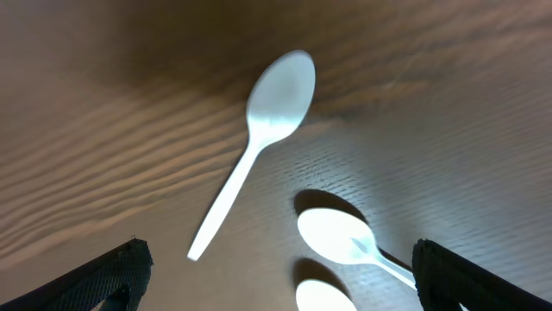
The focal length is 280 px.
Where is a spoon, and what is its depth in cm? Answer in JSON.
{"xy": [280, 98], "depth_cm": 18.5}
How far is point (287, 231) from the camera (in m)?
0.21
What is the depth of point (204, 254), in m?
0.22
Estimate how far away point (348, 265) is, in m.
0.21
